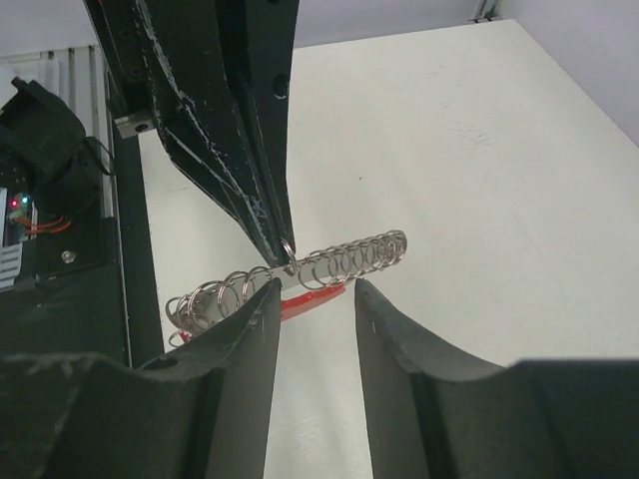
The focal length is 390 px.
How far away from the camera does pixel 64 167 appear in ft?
1.303

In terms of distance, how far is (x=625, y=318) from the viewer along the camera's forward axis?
0.434 meters

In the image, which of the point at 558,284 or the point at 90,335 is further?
the point at 558,284

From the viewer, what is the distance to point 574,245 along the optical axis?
47.8 centimetres

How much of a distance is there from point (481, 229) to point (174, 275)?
370 mm

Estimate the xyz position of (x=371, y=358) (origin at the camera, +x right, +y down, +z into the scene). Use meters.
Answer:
(0.014, 0.031, 0.107)

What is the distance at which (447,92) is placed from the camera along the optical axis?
1.994 ft

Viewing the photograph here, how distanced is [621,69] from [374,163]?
1.320ft

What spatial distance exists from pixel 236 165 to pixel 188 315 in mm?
63

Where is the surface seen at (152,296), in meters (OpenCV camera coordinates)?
(-0.182, 0.056, 0.419)

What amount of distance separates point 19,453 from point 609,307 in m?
0.543

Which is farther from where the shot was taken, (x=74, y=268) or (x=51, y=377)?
(x=74, y=268)

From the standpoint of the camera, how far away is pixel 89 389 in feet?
0.111

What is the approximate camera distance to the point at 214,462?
6.8 centimetres

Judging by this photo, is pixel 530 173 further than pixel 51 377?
Yes

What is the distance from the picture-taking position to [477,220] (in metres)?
0.489

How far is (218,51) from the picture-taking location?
0.128 meters
